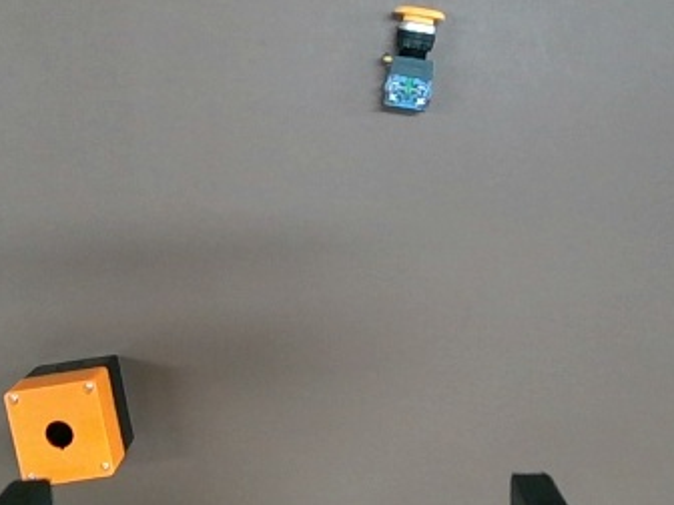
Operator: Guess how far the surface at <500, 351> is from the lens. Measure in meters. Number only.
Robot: 0.652
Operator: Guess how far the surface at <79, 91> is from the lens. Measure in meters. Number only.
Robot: 0.610
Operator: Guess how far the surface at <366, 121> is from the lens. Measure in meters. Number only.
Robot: 0.615
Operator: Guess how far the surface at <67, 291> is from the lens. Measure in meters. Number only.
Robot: 0.641
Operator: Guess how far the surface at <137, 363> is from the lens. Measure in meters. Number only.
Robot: 0.652
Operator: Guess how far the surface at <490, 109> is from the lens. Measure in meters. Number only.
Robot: 0.613
